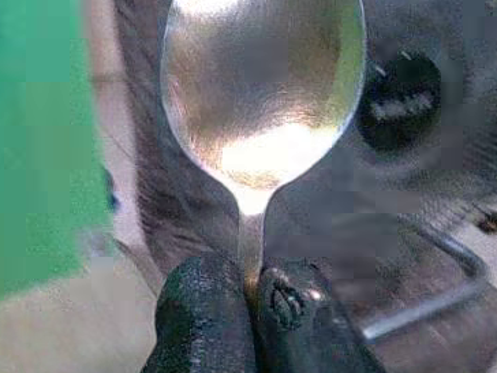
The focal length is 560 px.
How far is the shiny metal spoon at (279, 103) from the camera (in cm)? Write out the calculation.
Actual span ≈ 4.1 cm
Edge pixels: (164, 103), (357, 103)
Span in pixels = 357 − 164 = 193 px
Depth = focal length × actual span ÷ span in pixels = 560 × 4.1 ÷ 193 = 11.9 cm
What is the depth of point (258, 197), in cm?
11.4
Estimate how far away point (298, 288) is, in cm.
8.0
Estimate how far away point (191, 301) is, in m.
0.078
